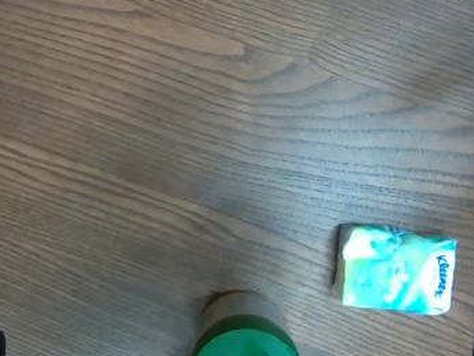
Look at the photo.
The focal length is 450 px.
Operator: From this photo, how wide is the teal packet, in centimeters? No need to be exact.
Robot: 5 centimetres.
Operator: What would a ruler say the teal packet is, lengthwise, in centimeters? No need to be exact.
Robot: 7 centimetres.
